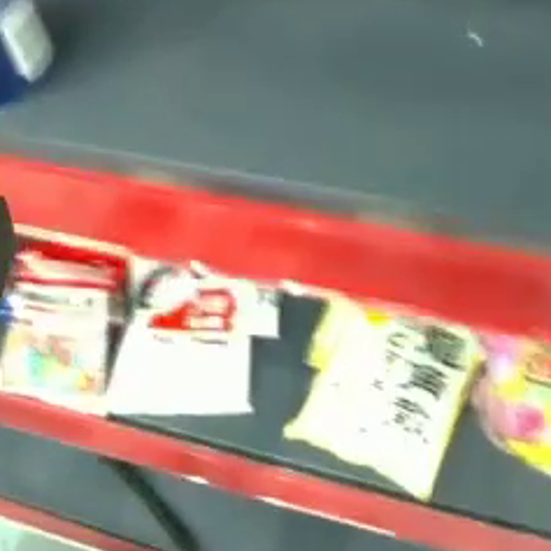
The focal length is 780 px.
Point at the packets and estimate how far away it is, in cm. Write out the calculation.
Location: (387, 380)
Opposite edges: (307, 361), (457, 418)
Size in pixels = √((457 - 307)² + (418 - 361)²) = 160 px
Actual size ≈ 14.1 cm
Depth = focal length · actual size / size in pixels = 780 · 14.1 / 160 = 68.7 cm
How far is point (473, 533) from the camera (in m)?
0.642
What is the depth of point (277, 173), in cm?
33.6
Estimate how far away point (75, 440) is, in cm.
75.3
